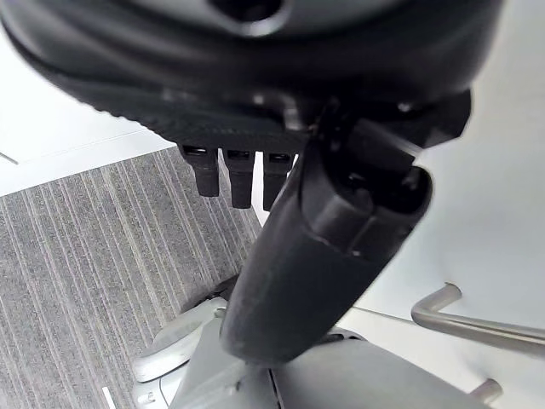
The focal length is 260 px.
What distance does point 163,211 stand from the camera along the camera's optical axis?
1.965ft

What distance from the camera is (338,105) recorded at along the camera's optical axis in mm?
49

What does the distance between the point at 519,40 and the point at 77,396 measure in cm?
76.1

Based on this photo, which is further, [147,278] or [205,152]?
[147,278]

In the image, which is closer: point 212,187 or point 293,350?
point 293,350

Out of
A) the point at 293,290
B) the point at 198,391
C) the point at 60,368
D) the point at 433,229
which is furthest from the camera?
the point at 60,368

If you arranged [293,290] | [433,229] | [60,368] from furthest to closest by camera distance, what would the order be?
[60,368], [433,229], [293,290]

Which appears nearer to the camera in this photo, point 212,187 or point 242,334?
point 242,334

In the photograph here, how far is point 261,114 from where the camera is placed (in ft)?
0.169

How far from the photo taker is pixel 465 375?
165mm

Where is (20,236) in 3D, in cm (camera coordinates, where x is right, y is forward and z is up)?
(-55.3, 53.7, -4.9)

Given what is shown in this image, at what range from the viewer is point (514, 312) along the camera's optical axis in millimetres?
114

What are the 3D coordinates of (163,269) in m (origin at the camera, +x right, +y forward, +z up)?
(-0.265, 0.575, -0.125)

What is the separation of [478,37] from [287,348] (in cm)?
7.9

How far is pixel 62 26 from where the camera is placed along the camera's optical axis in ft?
0.127

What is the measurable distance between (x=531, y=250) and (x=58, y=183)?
75.9 cm

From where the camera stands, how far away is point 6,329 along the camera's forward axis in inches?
19.74

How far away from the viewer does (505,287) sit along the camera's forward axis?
0.112 m

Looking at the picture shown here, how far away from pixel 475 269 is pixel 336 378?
9.0 centimetres

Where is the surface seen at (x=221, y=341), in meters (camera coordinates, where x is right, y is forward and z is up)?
(-0.019, 0.080, -0.040)

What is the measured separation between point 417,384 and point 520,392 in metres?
0.106

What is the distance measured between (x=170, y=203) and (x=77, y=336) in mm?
328

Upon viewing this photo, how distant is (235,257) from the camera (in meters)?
0.608
